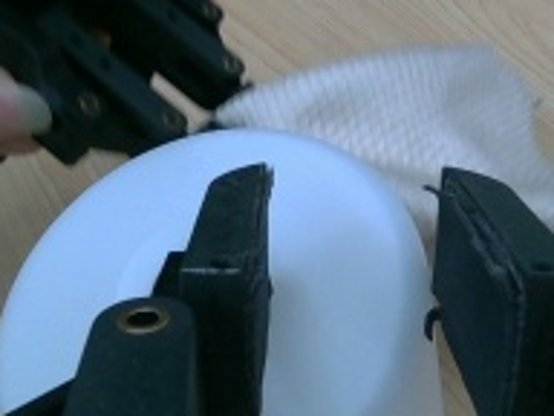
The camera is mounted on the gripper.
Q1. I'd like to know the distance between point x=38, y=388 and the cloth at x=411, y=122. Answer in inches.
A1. about 4.7 inches

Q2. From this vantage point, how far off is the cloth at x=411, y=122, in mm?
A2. about 174 millimeters

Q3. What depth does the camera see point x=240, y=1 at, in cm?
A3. about 39.2 centimeters

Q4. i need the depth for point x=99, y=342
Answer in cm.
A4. about 6.6 centimeters

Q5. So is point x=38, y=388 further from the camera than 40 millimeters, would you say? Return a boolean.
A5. true

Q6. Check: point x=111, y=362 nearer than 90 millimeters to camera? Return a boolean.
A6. true

